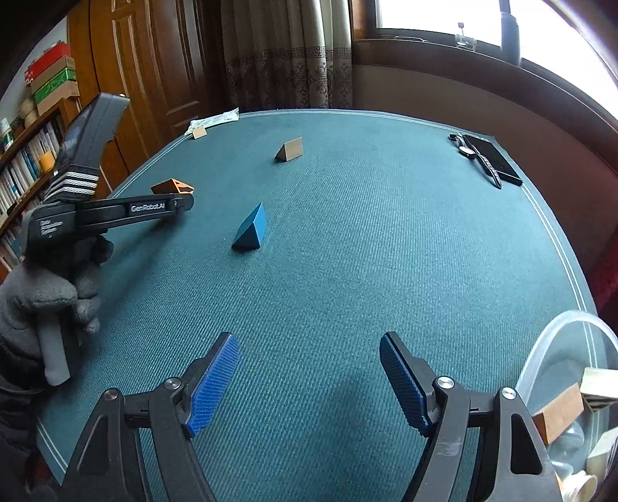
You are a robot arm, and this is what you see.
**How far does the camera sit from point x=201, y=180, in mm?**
291mm.

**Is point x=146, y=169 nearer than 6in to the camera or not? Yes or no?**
No.

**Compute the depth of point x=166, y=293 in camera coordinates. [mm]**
177mm.

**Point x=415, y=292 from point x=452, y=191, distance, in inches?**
6in.

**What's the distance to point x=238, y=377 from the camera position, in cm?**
13cm.

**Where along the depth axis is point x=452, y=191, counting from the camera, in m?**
0.24m.

